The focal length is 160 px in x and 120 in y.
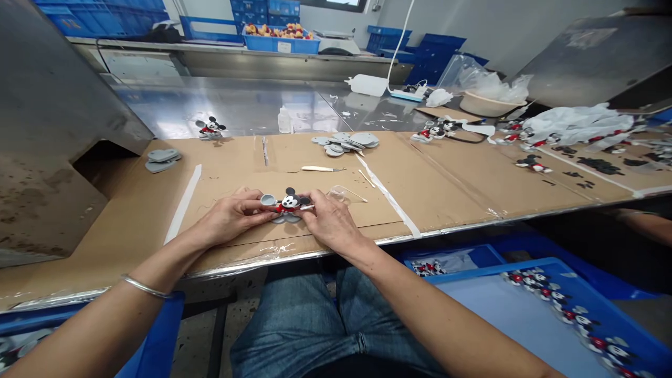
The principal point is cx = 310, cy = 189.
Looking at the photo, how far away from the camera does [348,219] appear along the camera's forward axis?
0.22m

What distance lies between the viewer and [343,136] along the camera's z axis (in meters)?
0.48

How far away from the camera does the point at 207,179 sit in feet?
1.10

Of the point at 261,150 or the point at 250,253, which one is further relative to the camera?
the point at 261,150

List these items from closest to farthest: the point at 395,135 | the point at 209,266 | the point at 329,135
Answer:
the point at 209,266 < the point at 329,135 < the point at 395,135

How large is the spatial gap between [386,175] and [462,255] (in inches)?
29.24

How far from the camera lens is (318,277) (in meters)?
0.42

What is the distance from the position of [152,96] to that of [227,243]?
1.35 meters

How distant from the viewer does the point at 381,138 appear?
0.51 meters

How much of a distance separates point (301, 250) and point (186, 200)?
236mm

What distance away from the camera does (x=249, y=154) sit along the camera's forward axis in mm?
406

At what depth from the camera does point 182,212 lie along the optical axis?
0.28 metres

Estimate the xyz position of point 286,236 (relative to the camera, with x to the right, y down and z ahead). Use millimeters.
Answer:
(-39, 100, 262)

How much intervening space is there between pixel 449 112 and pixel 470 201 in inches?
25.08

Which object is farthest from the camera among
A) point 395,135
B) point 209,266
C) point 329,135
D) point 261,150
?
point 395,135

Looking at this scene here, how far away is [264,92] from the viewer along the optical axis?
109.8 centimetres

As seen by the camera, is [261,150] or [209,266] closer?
[209,266]

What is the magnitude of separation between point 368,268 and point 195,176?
374 millimetres

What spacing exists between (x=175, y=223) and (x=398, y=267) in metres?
0.34

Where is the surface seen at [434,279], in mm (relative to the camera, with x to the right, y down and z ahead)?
(383, 371, 508)

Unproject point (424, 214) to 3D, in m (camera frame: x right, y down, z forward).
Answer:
(0.214, 0.064, 0.310)

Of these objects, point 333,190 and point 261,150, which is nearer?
point 333,190

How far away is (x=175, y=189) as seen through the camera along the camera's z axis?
1.027 ft
